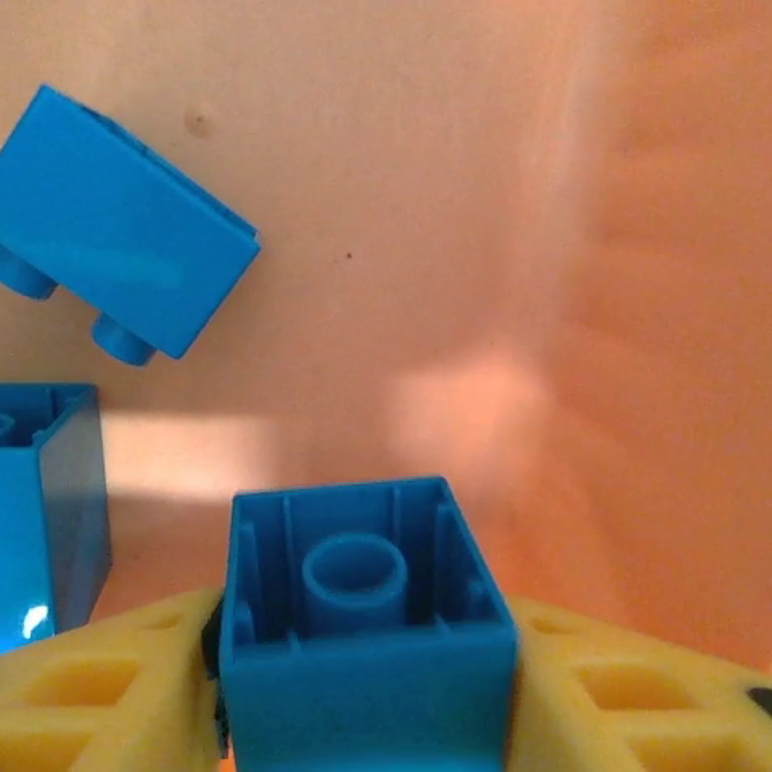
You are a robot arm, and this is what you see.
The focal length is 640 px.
(1) Scanning this photo from bottom to top, which do you reach first, the blue brick at 354,611 or the blue lego at 86,213?
Solution: The blue brick
(2) With the gripper at the image centre, which of its sides is less likely to bump the blue lego at 86,213, left or right?
Solution: Right
(3) In a 1x2 grid whose cells are indexed by increasing x, which cell contains the blue lego at 86,213, column 1 or column 0?
Solution: Column 0
